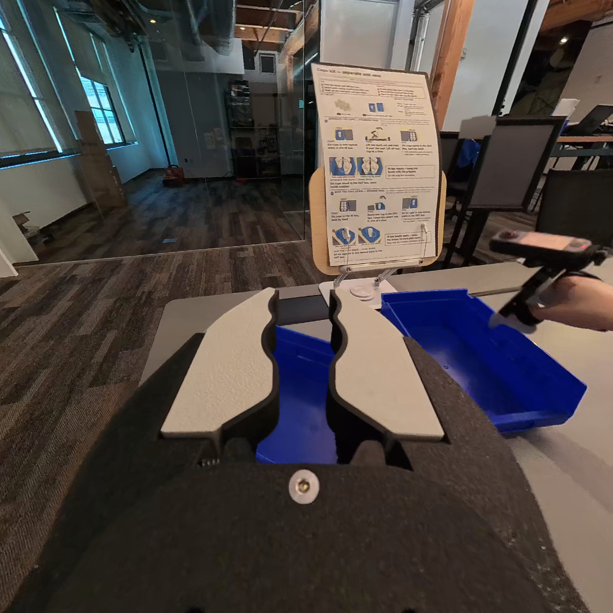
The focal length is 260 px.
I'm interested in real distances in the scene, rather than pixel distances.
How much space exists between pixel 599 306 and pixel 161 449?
1.646 feet

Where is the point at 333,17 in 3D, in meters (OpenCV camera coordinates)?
(0.314, -3.365, 2.997)

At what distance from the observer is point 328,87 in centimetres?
55.2

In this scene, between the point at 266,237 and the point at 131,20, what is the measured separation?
5453 mm

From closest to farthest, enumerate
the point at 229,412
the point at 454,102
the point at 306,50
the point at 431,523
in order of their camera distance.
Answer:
the point at 431,523
the point at 229,412
the point at 306,50
the point at 454,102

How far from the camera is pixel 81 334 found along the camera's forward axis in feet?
5.544

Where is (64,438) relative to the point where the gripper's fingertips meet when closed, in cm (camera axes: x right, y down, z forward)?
(-106.0, 58.5, 98.1)

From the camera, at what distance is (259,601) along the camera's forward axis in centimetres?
3.7

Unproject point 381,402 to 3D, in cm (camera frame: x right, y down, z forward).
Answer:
(2.0, 2.6, 7.1)

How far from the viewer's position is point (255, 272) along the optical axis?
7.982ft

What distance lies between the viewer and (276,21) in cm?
348.4

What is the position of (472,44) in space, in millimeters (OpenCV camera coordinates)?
(2432, -3834, 3764)

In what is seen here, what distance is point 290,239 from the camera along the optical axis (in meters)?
3.158

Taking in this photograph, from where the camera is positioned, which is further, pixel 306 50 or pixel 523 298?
pixel 306 50

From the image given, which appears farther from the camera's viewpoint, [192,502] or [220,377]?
[220,377]

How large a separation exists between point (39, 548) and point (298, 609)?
4.553 ft

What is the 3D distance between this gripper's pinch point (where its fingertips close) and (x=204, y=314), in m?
0.594

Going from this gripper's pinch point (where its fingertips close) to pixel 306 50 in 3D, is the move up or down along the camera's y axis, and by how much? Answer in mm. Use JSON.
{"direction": "up", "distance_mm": 3355}

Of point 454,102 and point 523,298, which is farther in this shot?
point 454,102

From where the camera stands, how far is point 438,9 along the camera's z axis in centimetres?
342.2

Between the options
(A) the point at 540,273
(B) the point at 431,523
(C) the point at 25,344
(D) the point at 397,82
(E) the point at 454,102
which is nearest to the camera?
(B) the point at 431,523

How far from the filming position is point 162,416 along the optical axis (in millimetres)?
65

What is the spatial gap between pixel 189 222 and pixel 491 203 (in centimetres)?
373.6

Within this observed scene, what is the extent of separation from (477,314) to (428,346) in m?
0.124

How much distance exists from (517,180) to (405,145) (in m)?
0.707

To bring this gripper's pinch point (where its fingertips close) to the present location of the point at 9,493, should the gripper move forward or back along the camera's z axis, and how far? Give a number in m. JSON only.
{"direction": "forward", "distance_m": 0.813}

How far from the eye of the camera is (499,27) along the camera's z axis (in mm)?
3712
